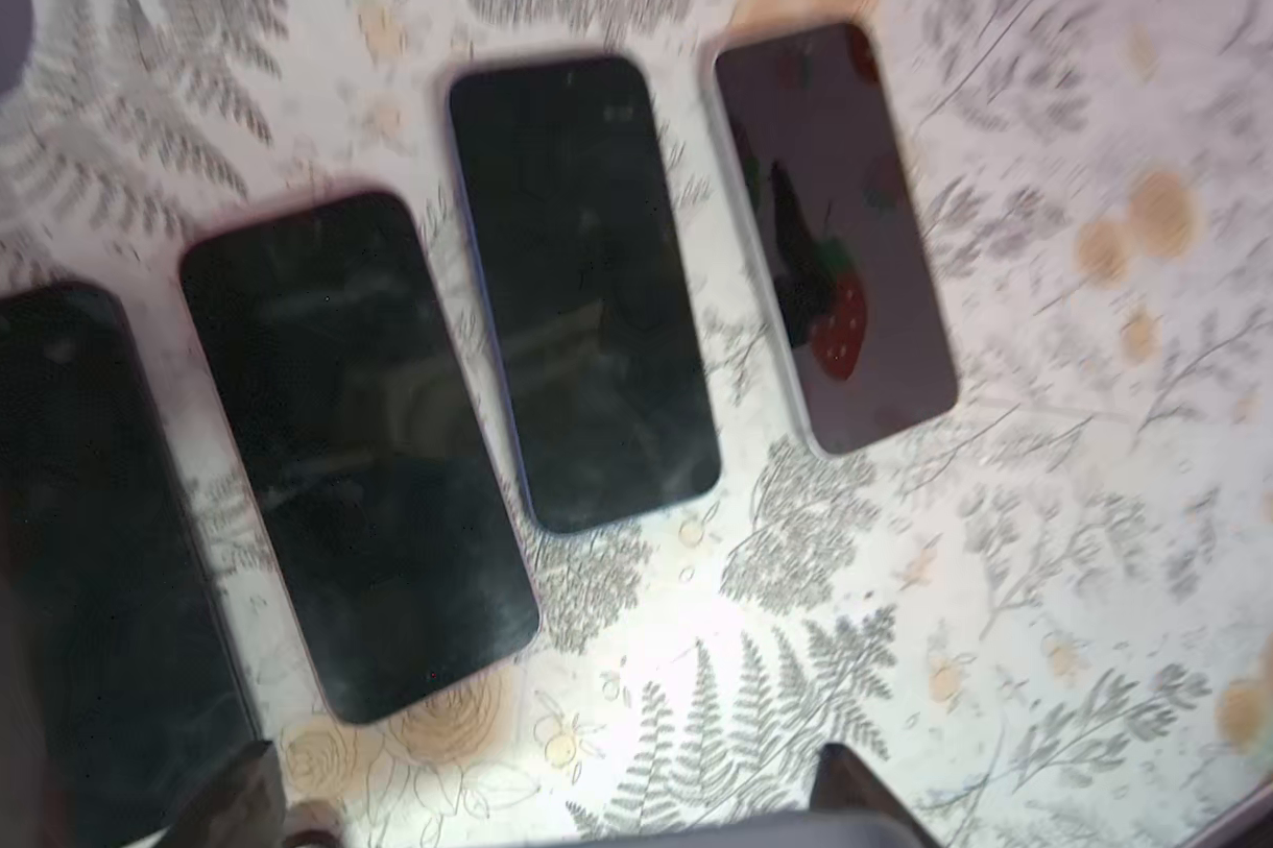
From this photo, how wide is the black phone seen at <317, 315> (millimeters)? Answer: 69 mm
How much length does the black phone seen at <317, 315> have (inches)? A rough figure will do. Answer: 6 in
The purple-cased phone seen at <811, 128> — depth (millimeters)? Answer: 260 mm
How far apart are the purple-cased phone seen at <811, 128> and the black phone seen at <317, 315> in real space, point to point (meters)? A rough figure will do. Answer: 0.19 m
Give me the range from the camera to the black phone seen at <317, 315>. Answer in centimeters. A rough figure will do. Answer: 21 cm
